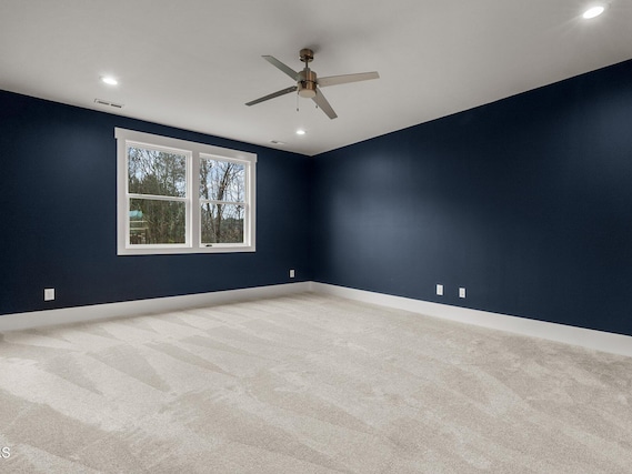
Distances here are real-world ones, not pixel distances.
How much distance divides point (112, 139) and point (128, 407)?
359 centimetres

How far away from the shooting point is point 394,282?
484 centimetres

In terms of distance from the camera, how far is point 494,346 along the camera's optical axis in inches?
120

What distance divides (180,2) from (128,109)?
7.84ft

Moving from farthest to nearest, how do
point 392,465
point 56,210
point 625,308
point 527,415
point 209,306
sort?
point 209,306, point 56,210, point 625,308, point 527,415, point 392,465

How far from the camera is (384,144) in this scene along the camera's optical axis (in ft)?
16.5

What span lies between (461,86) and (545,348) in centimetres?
278

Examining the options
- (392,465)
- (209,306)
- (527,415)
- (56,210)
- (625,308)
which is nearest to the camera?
(392,465)

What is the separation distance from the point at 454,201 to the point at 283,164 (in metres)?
3.18

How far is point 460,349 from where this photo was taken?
118 inches

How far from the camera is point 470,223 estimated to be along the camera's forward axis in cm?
398

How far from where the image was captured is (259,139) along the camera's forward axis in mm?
5308

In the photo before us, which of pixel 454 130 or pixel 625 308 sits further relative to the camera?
pixel 454 130

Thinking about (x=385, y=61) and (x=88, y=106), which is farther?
(x=88, y=106)

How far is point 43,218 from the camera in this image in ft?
12.8

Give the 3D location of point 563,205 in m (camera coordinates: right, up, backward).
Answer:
(2.55, 0.32, -3.19)

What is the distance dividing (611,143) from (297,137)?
3.89 m

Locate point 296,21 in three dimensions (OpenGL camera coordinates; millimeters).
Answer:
(-143, 1582, -2361)

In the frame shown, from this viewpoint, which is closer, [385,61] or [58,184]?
[385,61]

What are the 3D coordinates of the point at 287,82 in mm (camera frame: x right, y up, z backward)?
(-293, 1598, -3333)

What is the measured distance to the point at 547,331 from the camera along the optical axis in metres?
3.28

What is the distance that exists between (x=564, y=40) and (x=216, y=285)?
5.08 metres

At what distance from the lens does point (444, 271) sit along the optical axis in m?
4.23
